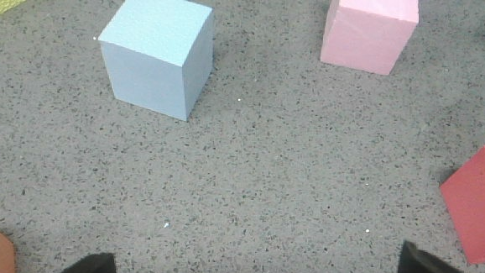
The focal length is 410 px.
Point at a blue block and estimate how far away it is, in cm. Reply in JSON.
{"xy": [155, 41], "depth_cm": 27.8}
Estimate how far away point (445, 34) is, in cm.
40.1
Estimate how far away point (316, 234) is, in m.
0.290
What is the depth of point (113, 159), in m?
0.301
